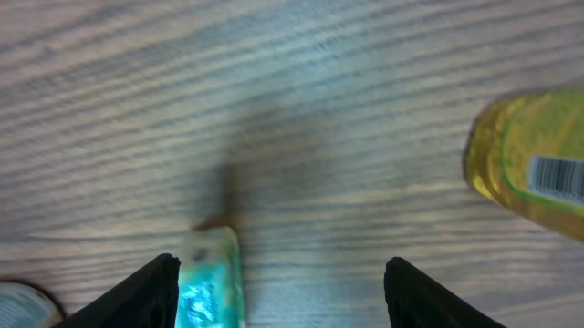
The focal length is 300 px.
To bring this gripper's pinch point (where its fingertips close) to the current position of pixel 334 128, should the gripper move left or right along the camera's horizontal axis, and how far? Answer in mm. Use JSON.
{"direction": "right", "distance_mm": 25}

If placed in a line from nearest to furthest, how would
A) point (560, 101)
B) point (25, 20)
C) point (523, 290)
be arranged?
point (560, 101) → point (25, 20) → point (523, 290)

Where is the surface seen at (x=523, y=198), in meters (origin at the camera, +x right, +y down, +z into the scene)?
(0.103, 0.016, 0.129)

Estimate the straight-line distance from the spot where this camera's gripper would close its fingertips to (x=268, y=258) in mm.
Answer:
84

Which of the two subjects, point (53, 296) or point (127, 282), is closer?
point (127, 282)

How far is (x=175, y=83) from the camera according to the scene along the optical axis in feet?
0.530

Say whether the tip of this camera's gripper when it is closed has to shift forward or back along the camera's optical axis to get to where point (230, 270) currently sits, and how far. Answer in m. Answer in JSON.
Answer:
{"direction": "forward", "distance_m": 0.045}

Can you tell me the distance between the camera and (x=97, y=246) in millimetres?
173

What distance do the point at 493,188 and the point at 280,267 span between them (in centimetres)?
12.2

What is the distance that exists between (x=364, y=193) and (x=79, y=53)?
175mm

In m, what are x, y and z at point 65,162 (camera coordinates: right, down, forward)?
(-0.127, 0.000, 0.166)

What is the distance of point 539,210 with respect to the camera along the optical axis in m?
0.123

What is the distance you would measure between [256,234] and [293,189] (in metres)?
0.034

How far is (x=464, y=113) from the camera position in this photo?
165mm

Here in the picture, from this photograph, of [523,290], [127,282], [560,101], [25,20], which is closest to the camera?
[127,282]

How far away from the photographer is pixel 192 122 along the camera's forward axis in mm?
164

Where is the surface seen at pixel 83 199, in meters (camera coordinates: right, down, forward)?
(-0.119, 0.021, 0.169)

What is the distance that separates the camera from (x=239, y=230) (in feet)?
0.566

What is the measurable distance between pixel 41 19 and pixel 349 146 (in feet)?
0.590

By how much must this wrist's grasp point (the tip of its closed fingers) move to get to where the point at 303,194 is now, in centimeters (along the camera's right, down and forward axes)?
(0.8, -1.7, 7.5)

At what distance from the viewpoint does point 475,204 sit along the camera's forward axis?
172mm

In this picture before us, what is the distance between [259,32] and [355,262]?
142 millimetres

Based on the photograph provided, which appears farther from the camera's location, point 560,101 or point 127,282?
point 560,101

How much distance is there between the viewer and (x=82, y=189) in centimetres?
16.8

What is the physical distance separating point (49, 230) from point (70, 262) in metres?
0.023

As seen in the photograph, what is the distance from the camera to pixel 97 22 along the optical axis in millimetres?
157

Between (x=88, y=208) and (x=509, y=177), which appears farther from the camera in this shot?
(x=88, y=208)
